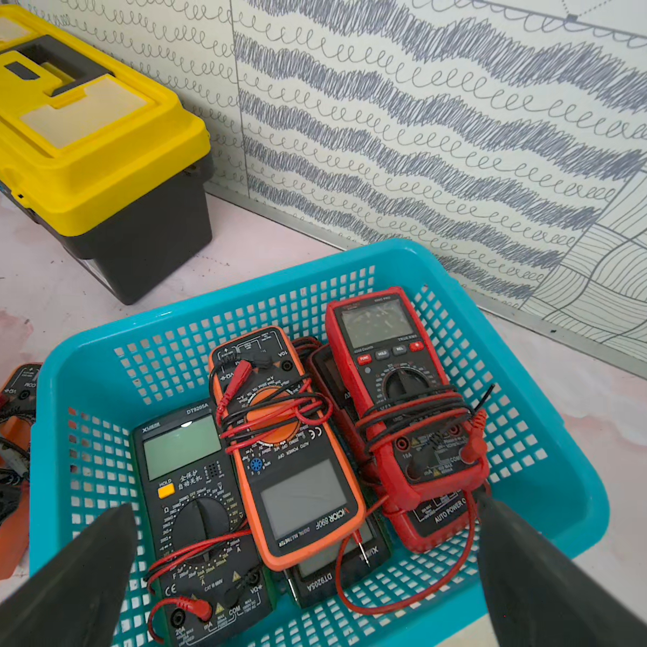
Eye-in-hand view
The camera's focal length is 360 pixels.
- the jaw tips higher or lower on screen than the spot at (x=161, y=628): higher
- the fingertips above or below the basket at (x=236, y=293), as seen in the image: below
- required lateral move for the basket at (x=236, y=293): left
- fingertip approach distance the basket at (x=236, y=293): 0.234 m
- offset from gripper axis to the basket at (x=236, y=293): 0.058 m left; 0.038 m down
